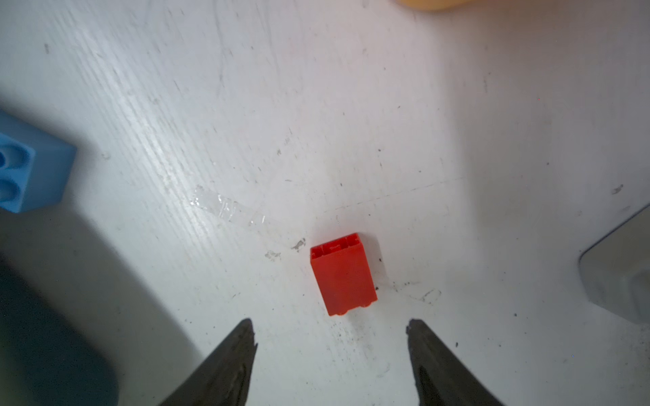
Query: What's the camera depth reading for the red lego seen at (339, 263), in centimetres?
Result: 13.1 cm
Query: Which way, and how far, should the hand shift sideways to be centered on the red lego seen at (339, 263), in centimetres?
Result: 0.8 cm right
